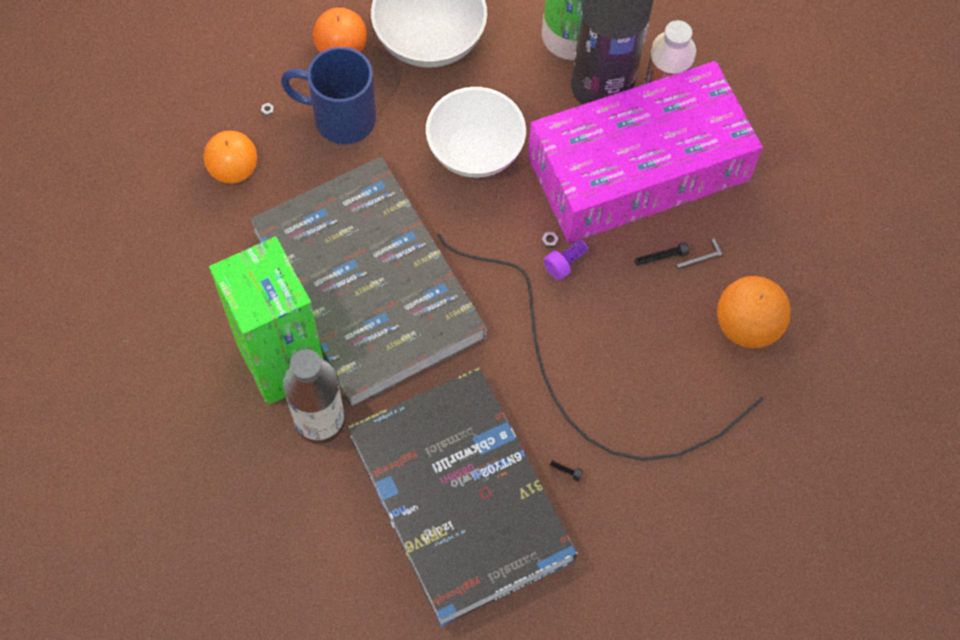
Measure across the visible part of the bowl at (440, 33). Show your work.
True span ≈ 12.6 cm
Endpoints: (376, 33), (481, 33)
Span in pixels = 481 - 376 = 105 px
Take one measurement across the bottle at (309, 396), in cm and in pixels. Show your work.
True span ≈ 5.2 cm
Endpoints: (288, 401), (339, 391)
Span in pixels = sqrt((339 - 288)^2 + (401 - 391)^2) = 52 px
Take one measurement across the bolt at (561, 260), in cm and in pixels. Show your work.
True span ≈ 5.4 cm
Endpoints: (548, 271), (584, 243)
Span in pixels = sqrt((584 - 548)^2 + (271 - 243)^2) = 46 px
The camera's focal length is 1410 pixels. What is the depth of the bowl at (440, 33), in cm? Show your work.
Depth = focal length * true span / span in pixels = 1410 * 12.6 / 105 = 169.2 cm
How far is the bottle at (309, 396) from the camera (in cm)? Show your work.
Depth = focal length * true span / span in pixels = 1410 * 5.2 / 52 = 141.0 cm
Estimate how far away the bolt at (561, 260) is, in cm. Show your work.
Depth = focal length * true span / span in pixels = 1410 * 5.4 / 46 = 165.5 cm
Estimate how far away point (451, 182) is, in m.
1.639
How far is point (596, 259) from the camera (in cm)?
160.4
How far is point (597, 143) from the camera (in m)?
1.575
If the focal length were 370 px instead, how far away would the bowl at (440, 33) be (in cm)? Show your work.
Depth = focal length * true span / span in pixels = 370 * 12.6 / 105 = 44.4 cm
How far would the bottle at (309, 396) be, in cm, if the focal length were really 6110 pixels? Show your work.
Depth = focal length * true span / span in pixels = 6110 * 5.2 / 52 = 611.0 cm
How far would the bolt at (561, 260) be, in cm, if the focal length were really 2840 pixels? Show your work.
Depth = focal length * true span / span in pixels = 2840 * 5.4 / 46 = 333.4 cm
